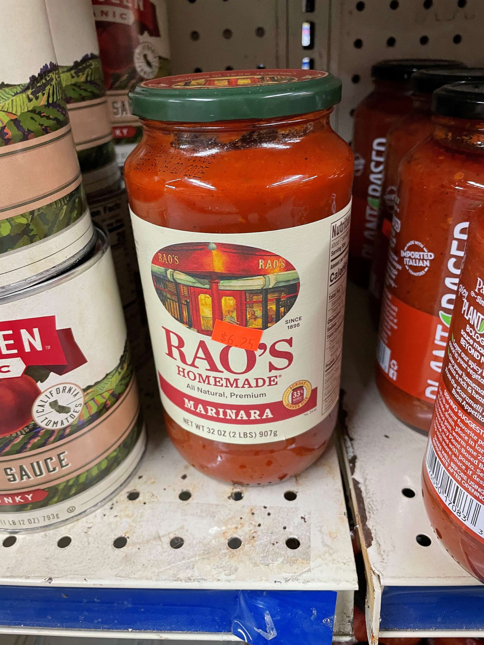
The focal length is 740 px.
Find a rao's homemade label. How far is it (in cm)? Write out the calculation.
Pixel: (248, 301)
Opposite edges: (234, 235), (261, 442)
Size in pixels = sqrt((261 - 234)^2 + (442 - 235)^2) = 209 px
Actual size ≈ 9.5 cm
Distance from the camera = focal length * actual size / size in pixels = 740 * 9.5 / 209 = 33.6 cm
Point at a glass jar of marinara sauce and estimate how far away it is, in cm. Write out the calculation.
Pixel: (244, 263)
Opposite edges: (234, 73), (253, 482)
Size in pixels = sqrt((253 - 234)^2 + (482 - 73)^2) = 409 px
Actual size ≈ 17.9 cm
Distance from the camera = focal length * actual size / size in pixels = 740 * 17.9 / 409 = 32.4 cm
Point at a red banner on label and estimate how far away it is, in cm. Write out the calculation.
Pixel: (234, 408)
Opposite edges: (163, 393), (314, 407)
Size in pixels = sqrt((314 - 163)^2 + (407 - 393)^2) = 152 px
Actual size ≈ 7.2 cm
Distance from the camera = focal length * actual size / size in pixels = 740 * 7.2 / 152 = 35.1 cm
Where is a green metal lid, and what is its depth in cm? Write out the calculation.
Pixel: (235, 95)
Opposite edges: (131, 100), (340, 89)
Size in pixels = sqrt((340 - 131)^2 + (100 - 89)^2) = 209 px
Actual size ≈ 8.4 cm
Distance from the camera = focal length * actual size / size in pixels = 740 * 8.4 / 209 = 29.7 cm
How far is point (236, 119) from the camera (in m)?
0.29
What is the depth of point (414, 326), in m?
0.38
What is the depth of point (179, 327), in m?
0.34
